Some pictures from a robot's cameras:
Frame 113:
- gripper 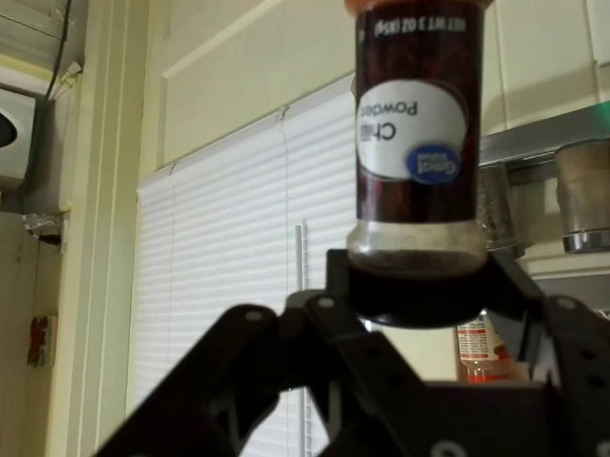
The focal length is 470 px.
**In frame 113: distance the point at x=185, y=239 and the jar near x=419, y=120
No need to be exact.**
966 mm

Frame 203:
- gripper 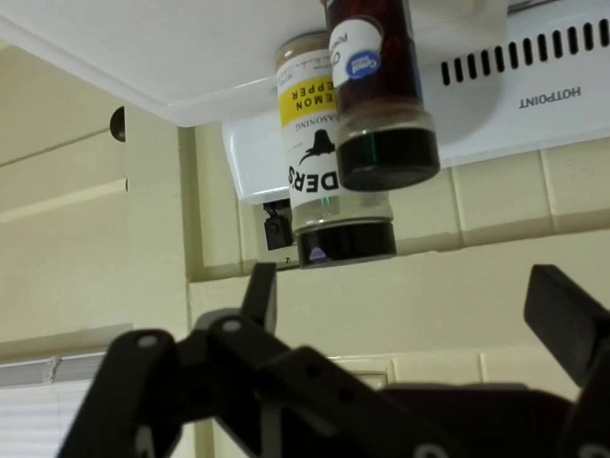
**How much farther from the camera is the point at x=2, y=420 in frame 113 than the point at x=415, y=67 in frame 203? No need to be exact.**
1111 mm

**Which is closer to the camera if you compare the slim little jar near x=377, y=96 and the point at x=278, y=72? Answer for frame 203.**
The slim little jar near x=377, y=96

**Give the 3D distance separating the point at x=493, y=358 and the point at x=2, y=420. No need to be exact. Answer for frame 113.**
1440 mm

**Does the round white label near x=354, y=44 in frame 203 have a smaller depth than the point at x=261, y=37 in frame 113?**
Yep

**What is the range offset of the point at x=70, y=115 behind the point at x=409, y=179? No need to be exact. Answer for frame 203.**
641 mm

